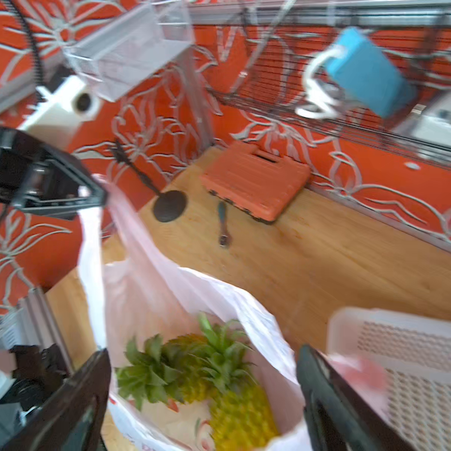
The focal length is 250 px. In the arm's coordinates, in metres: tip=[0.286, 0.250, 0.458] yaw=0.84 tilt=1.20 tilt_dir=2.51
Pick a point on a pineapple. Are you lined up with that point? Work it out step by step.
Pineapple: pixel (223, 382)
Where the gripper would land if lowered vertically: (276, 439)
Error right in the picture ≈ -0.056 m
Error up in the picture ≈ 0.051 m
Picture right, in the arm's axes = (cos(yaw), sin(yaw)) = (cos(0.84), sin(0.84)) = (0.667, 0.745)
Picture up, in the arm's axes = (-sin(yaw), cos(yaw)) = (-0.745, 0.667)
Move = error right × picture right + error up × picture up = -0.056 × (0.667, 0.745) + 0.051 × (-0.745, 0.667) = (-0.075, -0.008) m
New position = tip + move = (0.286, 0.250) + (-0.075, -0.008) = (0.211, 0.242) m
Length of the move = √((-0.075)² + (-0.008)²) = 0.075 m
Lined up (within 0.02 m)? 0.075 ≥ 0.02, so no
